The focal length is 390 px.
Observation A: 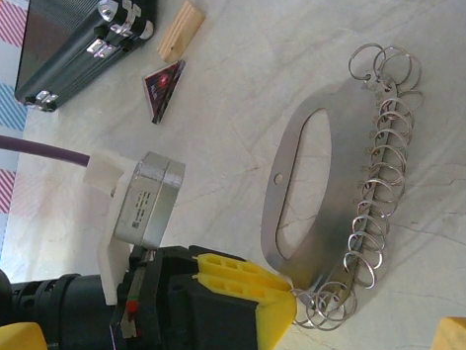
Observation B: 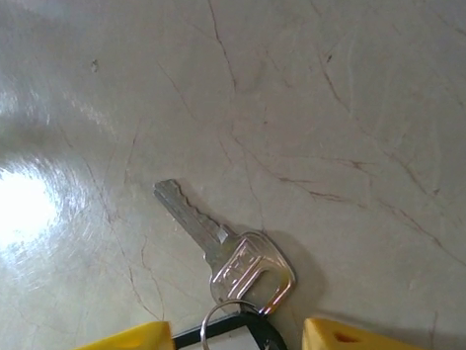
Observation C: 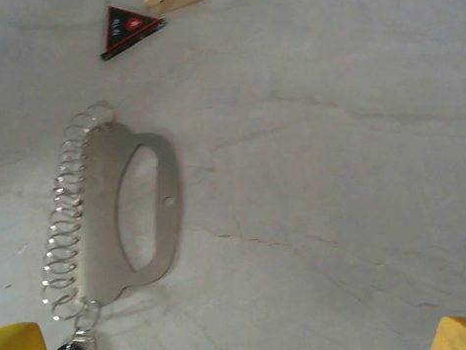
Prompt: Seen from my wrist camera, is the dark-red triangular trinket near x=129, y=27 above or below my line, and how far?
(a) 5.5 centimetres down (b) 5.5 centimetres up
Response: b

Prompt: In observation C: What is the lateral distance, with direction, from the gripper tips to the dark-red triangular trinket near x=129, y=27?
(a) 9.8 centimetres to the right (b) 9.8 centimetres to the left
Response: b

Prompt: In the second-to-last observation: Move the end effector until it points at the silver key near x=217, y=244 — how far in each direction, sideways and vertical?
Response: 0.5 centimetres to the left, then 1.2 centimetres up.

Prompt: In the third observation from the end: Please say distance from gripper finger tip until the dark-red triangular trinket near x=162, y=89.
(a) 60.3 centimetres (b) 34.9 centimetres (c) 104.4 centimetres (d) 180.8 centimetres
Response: b

